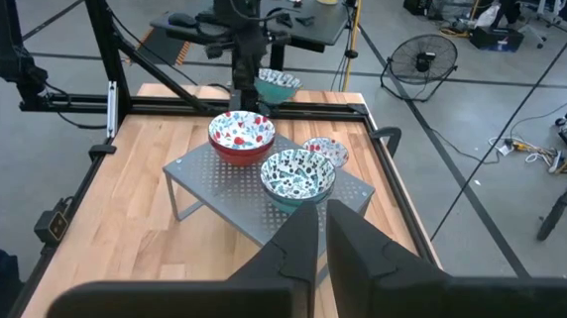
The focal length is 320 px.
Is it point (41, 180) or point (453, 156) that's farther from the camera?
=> Point (453, 156)
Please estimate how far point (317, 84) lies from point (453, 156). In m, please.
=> 1.24 metres
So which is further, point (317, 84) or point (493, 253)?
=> Point (317, 84)
